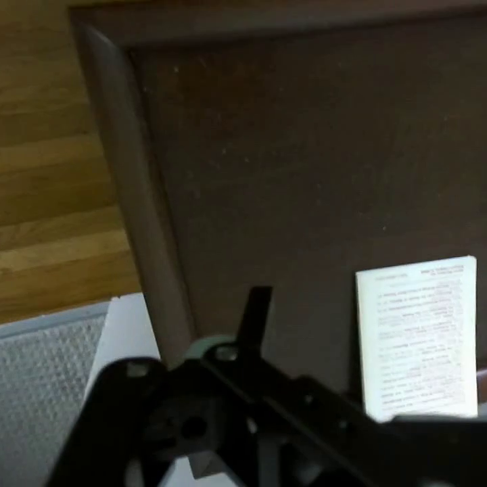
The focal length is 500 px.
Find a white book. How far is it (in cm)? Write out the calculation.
Pixel: (414, 296)
Endpoints: (360, 342), (475, 336)
Apparent span = √((475 − 360)² + (342 − 336)²) = 115 px
Real span ≈ 12.3 cm
Depth = focal length × real span / apparent span = 500 × 12.3 / 115 = 53.5 cm
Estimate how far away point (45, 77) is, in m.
0.92
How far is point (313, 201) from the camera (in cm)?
43.9
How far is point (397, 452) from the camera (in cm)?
7.6
